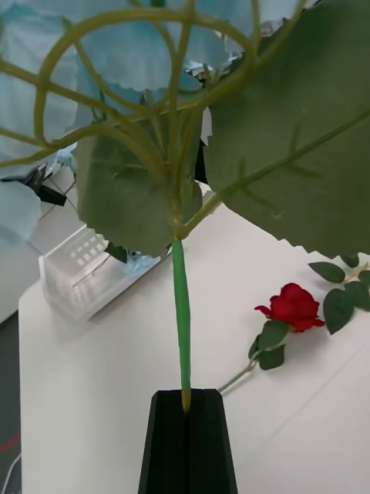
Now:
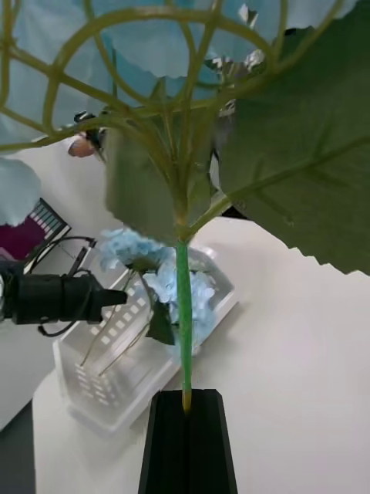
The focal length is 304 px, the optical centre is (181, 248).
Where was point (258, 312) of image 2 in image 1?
[191, 254]
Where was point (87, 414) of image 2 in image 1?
[61, 306]
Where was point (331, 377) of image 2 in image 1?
[220, 296]
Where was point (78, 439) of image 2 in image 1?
[52, 326]
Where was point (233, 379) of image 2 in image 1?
[163, 294]
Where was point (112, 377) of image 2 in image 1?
[82, 288]
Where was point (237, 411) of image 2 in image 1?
[160, 312]
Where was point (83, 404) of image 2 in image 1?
[58, 301]
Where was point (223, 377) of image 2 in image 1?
[157, 292]
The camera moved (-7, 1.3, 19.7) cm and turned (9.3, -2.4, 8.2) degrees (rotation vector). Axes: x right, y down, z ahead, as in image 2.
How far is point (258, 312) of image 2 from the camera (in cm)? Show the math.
Same point in image 1: (191, 254)
Lens distortion: small
With the camera's turn undone = (191, 254) rotated by (-9.3, 2.4, -8.2) degrees = (208, 301)
Disparity in x = 208 - 258 = -50 px
Pixels from centre = 208 - 181 = 27 px
Depth = (focal length * move right - pixels from centre * move ahead) / disparity = (304 * (-7) - 27 * 19.7) / (-50) = (-2128 - 531.9) / (-50) = -2659.9 / (-50) = 53.2 cm
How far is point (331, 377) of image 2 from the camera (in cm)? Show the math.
Same point in image 1: (220, 296)
Lens distortion: small
With the camera's turn undone = (220, 296) rotated by (-9.3, 2.4, -8.2) degrees = (245, 341)
Disparity in x = 245 - 331 = -86 px
Pixels from centre = 245 - 181 = 64 px
Depth = (focal length * move right - pixels from centre * move ahead) / disparity = (304 * (-7) - 64 * 19.7) / (-86) = (-2128 - 1260.8) / (-86) = -3388.8 / (-86) = 39.4 cm
